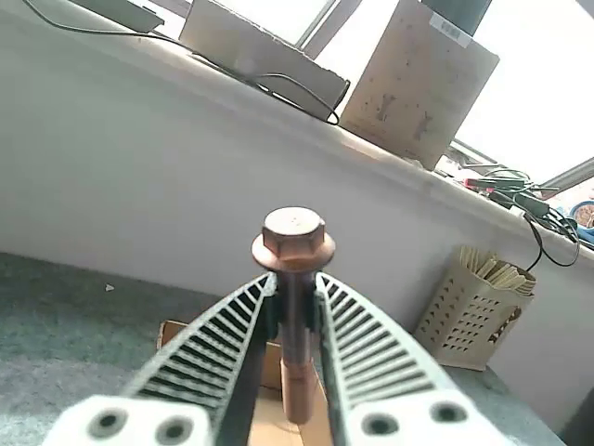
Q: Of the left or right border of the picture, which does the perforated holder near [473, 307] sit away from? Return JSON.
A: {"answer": "left"}
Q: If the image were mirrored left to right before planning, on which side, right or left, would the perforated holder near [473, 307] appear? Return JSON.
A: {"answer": "left"}
